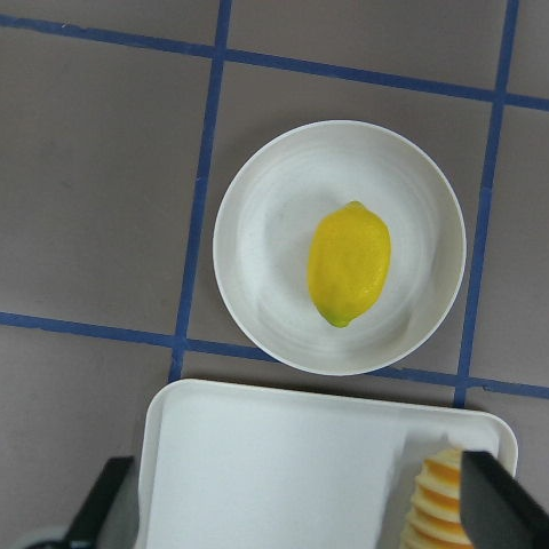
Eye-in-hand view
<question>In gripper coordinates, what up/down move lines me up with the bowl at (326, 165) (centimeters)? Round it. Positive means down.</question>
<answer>-12</answer>
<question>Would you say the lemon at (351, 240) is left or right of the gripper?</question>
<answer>right</answer>
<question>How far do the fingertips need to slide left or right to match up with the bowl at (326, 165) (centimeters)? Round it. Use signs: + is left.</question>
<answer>-4</answer>
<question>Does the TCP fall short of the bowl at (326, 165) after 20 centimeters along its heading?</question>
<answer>Yes</answer>
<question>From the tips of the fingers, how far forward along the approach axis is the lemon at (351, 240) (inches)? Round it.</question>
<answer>9</answer>
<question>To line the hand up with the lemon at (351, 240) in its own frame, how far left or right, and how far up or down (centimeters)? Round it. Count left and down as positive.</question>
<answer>[-6, -6]</answer>
